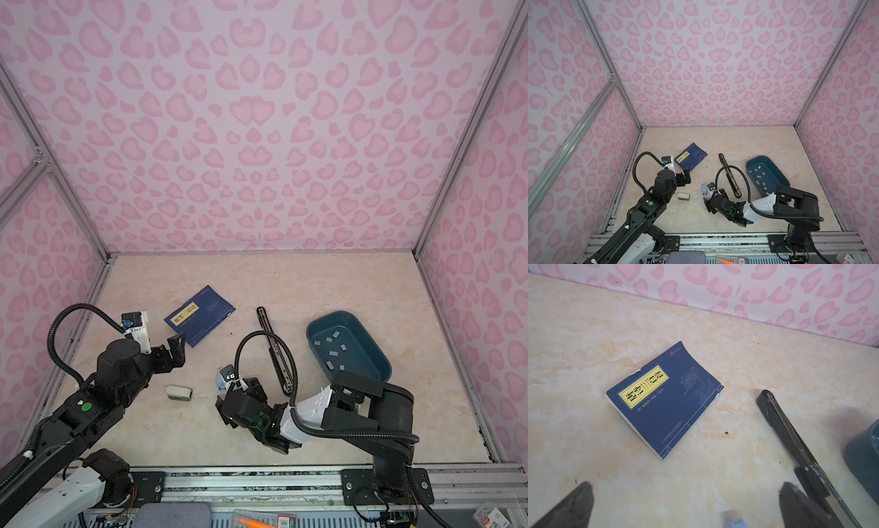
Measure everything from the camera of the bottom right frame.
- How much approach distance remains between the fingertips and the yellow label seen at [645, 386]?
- 22.9 centimetres.
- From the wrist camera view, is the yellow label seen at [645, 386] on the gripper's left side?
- Yes.
